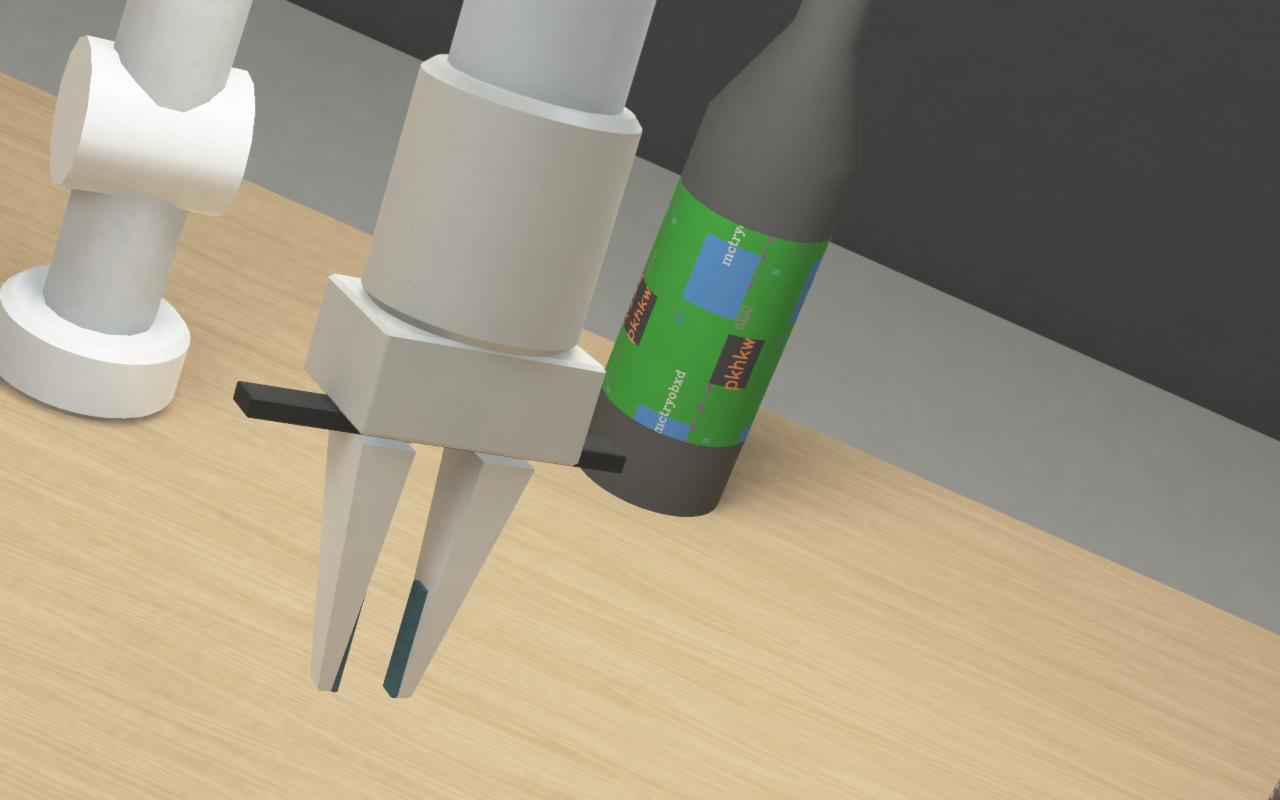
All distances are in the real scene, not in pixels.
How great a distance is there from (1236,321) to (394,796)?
2.94 meters

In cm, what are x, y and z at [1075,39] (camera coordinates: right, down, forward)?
(63.5, -52.6, 358.7)

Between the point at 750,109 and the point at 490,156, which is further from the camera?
the point at 750,109

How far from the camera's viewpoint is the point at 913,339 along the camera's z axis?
139.13 inches

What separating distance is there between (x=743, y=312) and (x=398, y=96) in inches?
102.61

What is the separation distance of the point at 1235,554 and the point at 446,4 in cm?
147.4

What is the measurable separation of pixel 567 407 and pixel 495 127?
84 millimetres

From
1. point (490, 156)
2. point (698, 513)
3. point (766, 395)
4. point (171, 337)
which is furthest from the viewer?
point (766, 395)

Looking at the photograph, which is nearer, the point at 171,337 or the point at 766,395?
the point at 171,337

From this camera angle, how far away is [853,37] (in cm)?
110.1

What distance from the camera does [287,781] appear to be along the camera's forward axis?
34.67 inches

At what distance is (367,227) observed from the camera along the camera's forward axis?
318.5 cm

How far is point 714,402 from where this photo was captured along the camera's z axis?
3.774ft

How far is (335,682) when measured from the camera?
703mm

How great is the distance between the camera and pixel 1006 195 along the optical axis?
145.21 inches

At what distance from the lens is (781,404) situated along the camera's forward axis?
10.343 ft

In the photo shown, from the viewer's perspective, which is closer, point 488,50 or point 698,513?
point 488,50

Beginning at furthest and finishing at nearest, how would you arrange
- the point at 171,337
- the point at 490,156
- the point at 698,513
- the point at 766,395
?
1. the point at 766,395
2. the point at 698,513
3. the point at 171,337
4. the point at 490,156

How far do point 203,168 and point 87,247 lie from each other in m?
0.06

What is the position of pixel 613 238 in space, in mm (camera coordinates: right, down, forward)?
(-37, -228, 3465)

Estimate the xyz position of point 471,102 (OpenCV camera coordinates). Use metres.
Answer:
(-0.044, -0.078, 0.641)

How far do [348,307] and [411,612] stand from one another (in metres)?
0.09

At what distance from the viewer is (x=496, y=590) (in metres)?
1.05
